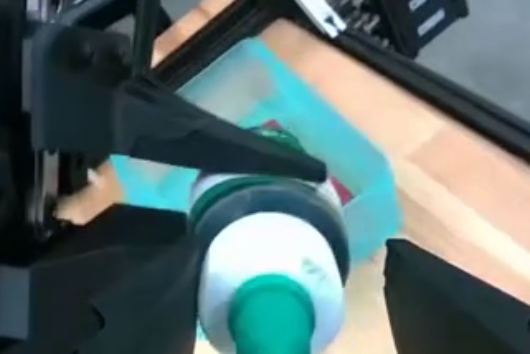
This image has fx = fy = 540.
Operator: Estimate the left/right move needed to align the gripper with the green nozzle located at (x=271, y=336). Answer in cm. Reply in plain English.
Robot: Roughly 0.5 centimeters left for the green nozzle located at (x=271, y=336).
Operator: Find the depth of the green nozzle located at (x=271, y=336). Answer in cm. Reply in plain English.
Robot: Estimated at 8.3 centimeters.
